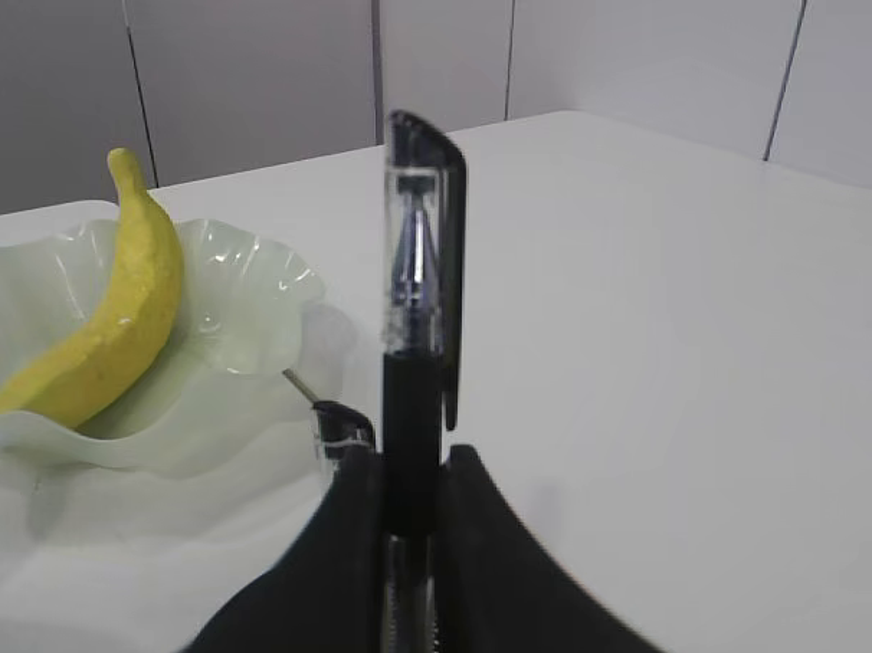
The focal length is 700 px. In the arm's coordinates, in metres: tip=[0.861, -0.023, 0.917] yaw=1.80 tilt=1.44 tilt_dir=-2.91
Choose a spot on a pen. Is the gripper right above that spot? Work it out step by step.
Pen: at (418, 309)
Where the gripper would land: (407, 466)
Offset right in the image ~ 0.000 m
Offset up in the image ~ 0.002 m
Image right, in the arm's axes = (cos(yaw), sin(yaw)) = (cos(1.80), sin(1.80)) = (-0.227, 0.974)
Image up, in the arm's axes = (-sin(yaw), cos(yaw)) = (-0.974, -0.227)
Move = offset right * image right + offset up * image up = 0.000 * (-0.227, 0.974) + 0.002 * (-0.974, -0.227) = (-0.002, 0.000) m
New position = tip + move = (0.861, -0.023) + (-0.002, 0.000) = (0.859, -0.023) m
Length of the move = sqrt((-0.002)**2 + 0.000**2) = 0.002 m
Lined up (within 0.02 m)? 0.002 < 0.02, so yes
